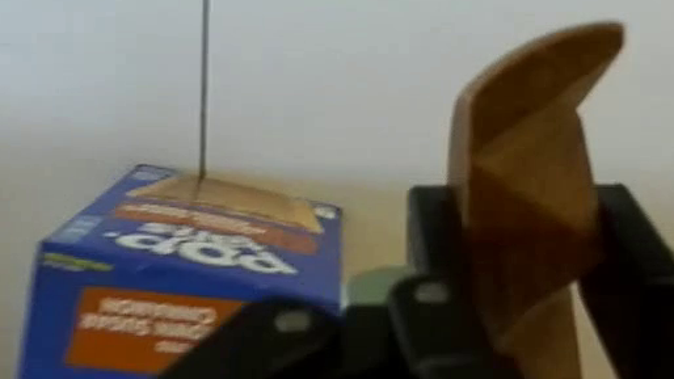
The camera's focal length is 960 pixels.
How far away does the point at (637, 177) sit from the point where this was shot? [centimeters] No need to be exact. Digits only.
41
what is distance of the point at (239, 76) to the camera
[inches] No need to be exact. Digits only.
16
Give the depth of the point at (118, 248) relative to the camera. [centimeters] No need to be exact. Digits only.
29
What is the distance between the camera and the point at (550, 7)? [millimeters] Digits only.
400
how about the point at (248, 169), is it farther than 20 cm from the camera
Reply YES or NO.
YES.
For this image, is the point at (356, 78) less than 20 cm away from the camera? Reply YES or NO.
NO.
